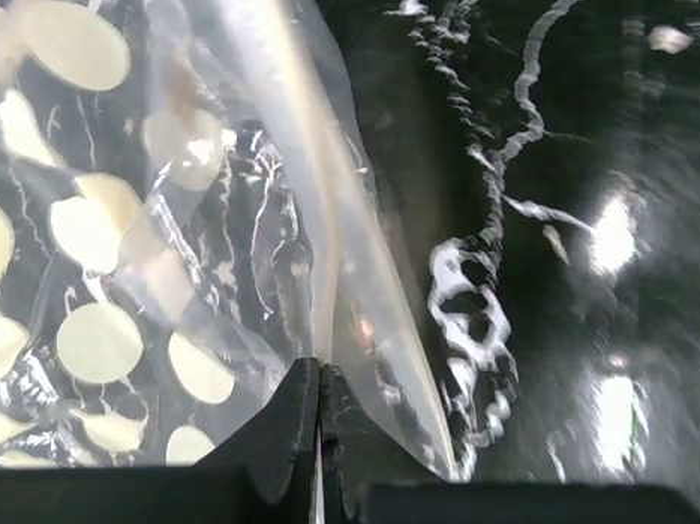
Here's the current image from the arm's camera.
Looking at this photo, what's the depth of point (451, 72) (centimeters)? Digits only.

19.2

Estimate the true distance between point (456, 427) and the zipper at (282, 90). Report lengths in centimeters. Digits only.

13.4

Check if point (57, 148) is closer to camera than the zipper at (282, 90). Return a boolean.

False

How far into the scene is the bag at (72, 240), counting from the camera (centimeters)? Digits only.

24.8

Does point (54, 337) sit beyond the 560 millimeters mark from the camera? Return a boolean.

False

